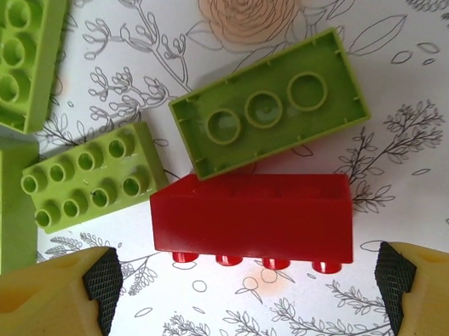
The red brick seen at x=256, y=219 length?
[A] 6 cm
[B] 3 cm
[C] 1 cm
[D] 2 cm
A

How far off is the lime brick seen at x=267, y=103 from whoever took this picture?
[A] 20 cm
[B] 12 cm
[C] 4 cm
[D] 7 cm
B

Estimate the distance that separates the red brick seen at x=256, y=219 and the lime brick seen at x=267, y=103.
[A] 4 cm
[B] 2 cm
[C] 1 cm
A

